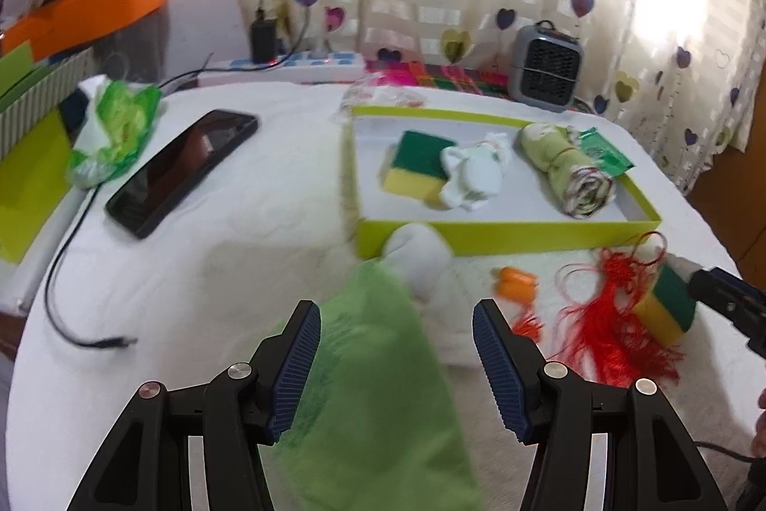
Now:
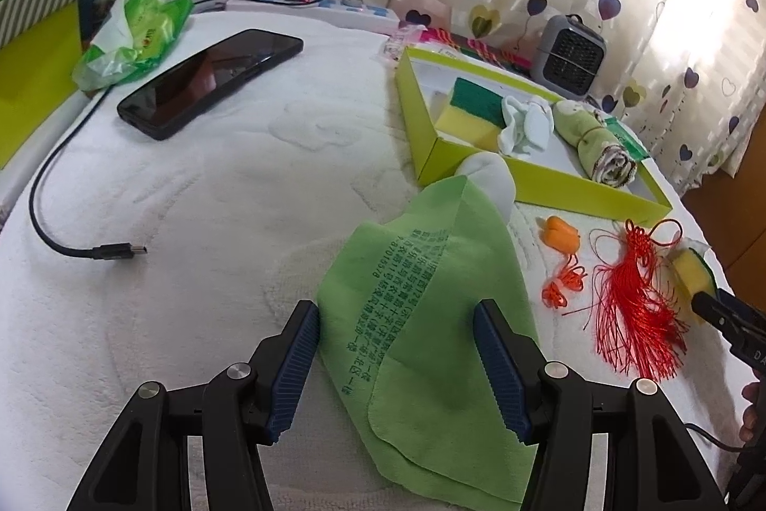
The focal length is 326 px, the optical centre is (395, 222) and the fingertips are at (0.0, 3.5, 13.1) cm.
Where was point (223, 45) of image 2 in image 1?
[189, 133]
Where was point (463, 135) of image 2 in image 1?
[411, 193]
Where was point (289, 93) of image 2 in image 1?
[245, 177]
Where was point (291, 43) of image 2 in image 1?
[248, 121]
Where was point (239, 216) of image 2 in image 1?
[202, 309]
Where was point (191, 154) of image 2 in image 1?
[165, 252]
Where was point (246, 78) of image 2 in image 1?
[209, 167]
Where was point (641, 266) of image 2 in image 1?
[622, 296]
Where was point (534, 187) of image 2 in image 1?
[485, 239]
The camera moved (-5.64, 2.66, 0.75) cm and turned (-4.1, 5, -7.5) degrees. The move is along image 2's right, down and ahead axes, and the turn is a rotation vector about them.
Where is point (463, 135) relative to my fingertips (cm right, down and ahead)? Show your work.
In image 1: (411, 193)
Lens distortion: small
With the camera's turn undone = (411, 193) rotated by (4.1, -5, 7.5) degrees = (388, 170)
Shift in x = 388 - 463 = -75 px
Pixels from centre = 388 - 395 = -7 px
Depth = (focal length × move right - pixels from centre × move ahead) / shift = (326 × (-5.64) - (-7) × 0.75) / (-75) = (-1838.64 - (-5.25)) / (-75) = -1833.39 / (-75) = 24.4 cm
Right of the camera ≈ 5.3 cm
Down from the camera ≈ -6.8 cm
Offset = (right, down, depth) - fingertips = (5.3, -6.8, 24.4) - (0.0, 3.5, 13.1) = (5.3, -10.3, 11.3) cm
Between the fingers? no
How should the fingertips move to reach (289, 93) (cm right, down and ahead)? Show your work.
In image 1: (245, 177)
Lens distortion: significant, but it mostly cancels in the depth
With the camera's turn undone = (245, 177) rotated by (4.1, -5, 7.5) degrees = (216, 128)
Shift in x = 216 - 289 = -73 px
Pixels from centre = 216 - 395 = -179 px
Depth = (focal length × move right - pixels from centre × move ahead) / shift = (326 × (-5.64) - (-179) × 0.75) / (-73) = (-1838.64 - (-134.25)) / (-73) = -1704.39 / (-73) = 23.3 cm
Right of the camera ≈ -8.4 cm
Down from the camera ≈ -10.2 cm
Offset = (right, down, depth) - fingertips = (-8.4, -10.2, 23.3) - (0.0, 3.5, 13.1) = (-8.4, -13.7, 10.2) cm
Between the fingers? no
